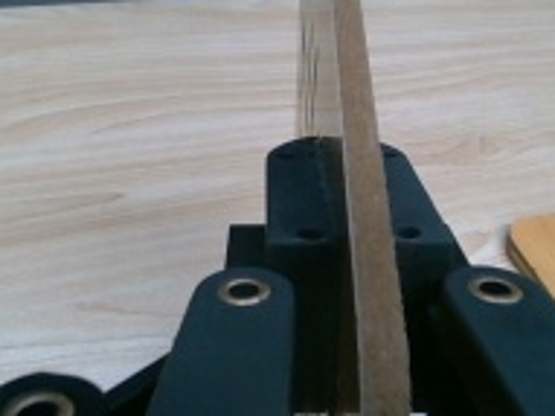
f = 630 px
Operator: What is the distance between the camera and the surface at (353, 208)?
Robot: That's 75 millimeters.
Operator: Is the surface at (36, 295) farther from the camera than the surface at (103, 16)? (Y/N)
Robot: N
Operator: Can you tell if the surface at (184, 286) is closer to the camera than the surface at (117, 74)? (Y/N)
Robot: Y
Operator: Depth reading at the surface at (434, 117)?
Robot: Depth: 366 millimeters.
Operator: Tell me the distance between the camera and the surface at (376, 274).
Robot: That's 70 millimeters.
